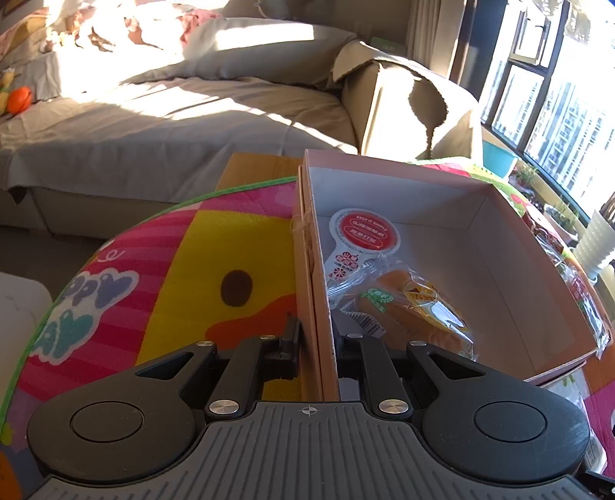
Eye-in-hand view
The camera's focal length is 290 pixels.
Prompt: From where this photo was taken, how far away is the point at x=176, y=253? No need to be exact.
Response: 8 inches

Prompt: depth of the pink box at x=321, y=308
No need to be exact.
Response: 4 inches

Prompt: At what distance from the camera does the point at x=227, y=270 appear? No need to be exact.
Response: 8 inches

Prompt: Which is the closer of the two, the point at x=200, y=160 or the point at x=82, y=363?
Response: the point at x=82, y=363

